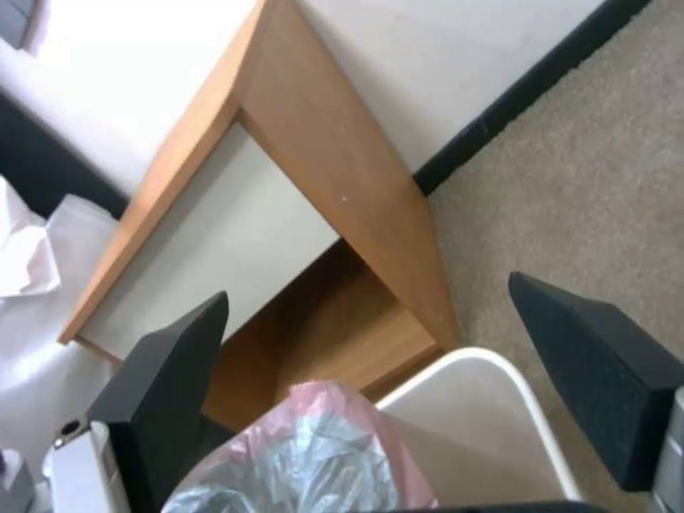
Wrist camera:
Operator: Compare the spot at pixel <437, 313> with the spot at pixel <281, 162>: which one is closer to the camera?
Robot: the spot at pixel <281, 162>
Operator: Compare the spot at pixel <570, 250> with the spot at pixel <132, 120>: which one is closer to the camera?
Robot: the spot at pixel <570, 250>
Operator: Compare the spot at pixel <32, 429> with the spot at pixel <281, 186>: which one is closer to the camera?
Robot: the spot at pixel <281, 186>
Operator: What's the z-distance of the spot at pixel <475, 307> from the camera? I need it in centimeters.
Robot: 57.5cm
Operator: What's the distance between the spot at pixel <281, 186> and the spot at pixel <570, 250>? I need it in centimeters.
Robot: 42.8cm
